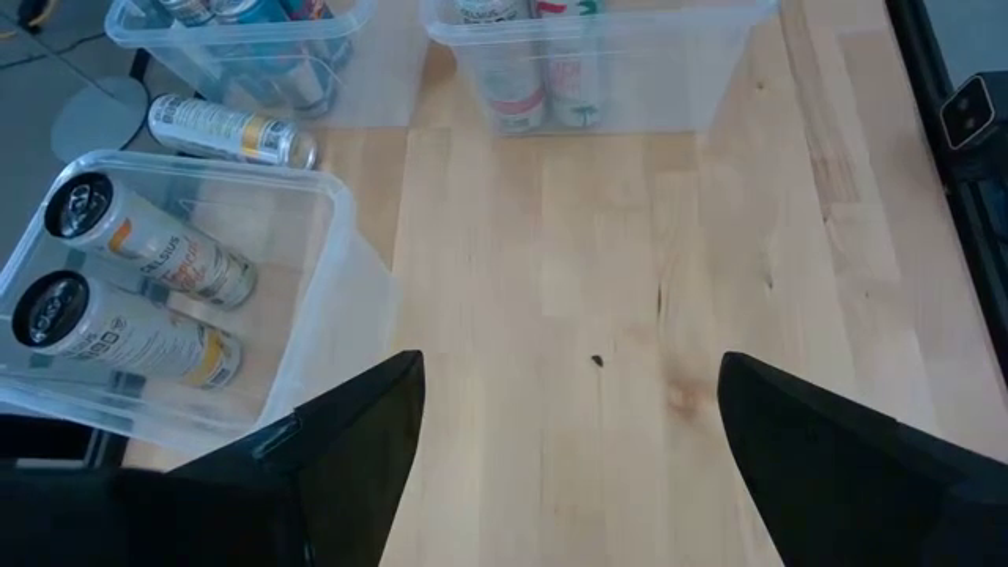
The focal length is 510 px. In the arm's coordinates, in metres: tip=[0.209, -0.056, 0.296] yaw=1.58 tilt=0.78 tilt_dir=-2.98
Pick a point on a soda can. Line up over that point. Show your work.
Soda can: at (82, 322)
Going straight down, the gripper lands at: (587, 474)
Error right in the image ≈ -0.311 m
Error up in the image ≈ 0.087 m
Image right, in the arm's axes = (cos(yaw), sin(yaw)) = (cos(1.58), sin(1.58)) = (-0.009, 1.000)
Image up, in the arm's axes = (-sin(yaw), cos(yaw)) = (-1.000, -0.009)
Move = error right * image right + error up * image up = -0.311 * (-0.009, 1.000) + 0.087 * (-1.000, -0.009) = (-0.084, -0.312) m
Goal = tip + move = (0.209, -0.056) + (-0.084, -0.312) = (0.125, -0.368) m
Distance to move = sqrt((-0.084)^2 + (-0.312)^2) = 0.323 m
Lined up before moving (within 0.02 m)? 0.323 >= 0.02, so no
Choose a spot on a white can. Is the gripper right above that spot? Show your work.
White can: at (509, 77)
Going straight down, the gripper lands at: (587, 474)
Error right in the image ≈ -0.040 m
Error up in the image ≈ 0.300 m
Image right, in the arm's axes = (cos(yaw), sin(yaw)) = (cos(1.58), sin(1.58)) = (-0.009, 1.000)
Image up, in the arm's axes = (-sin(yaw), cos(yaw)) = (-1.000, -0.009)
Move = error right * image right + error up * image up = -0.040 * (-0.009, 1.000) + 0.300 * (-1.000, -0.009) = (-0.300, -0.043) m
Goal = tip + move = (0.209, -0.056) + (-0.300, -0.043) = (-0.091, -0.099) m
Distance to move = sqrt((-0.300)^2 + (-0.043)^2) = 0.303 m
Lined up (within 0.02 m)? 0.303 >= 0.02, so no
